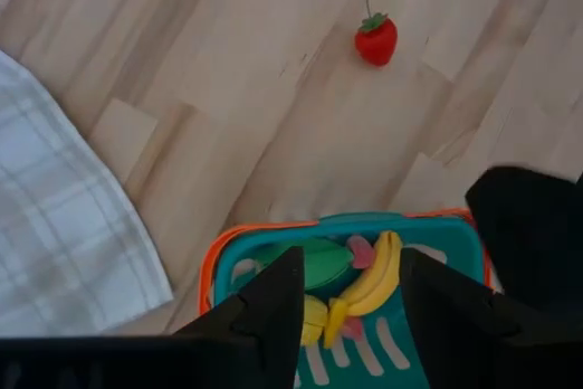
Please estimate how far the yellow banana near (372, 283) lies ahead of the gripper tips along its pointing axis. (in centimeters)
20.6

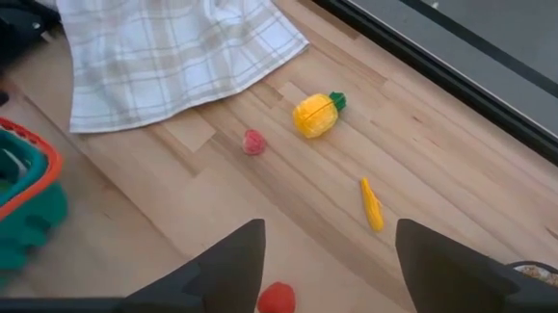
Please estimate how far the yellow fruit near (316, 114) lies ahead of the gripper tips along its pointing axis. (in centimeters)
28.0

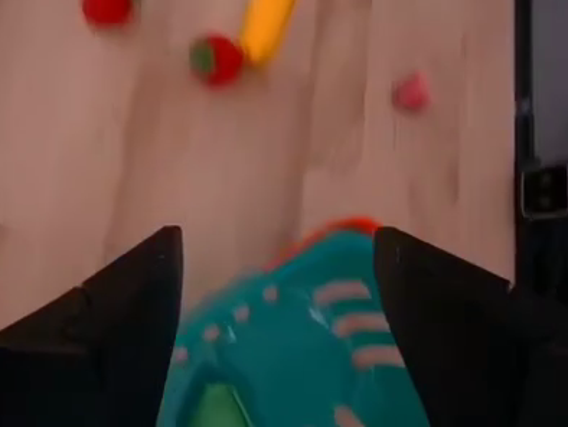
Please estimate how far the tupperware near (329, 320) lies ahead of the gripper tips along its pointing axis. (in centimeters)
19.1

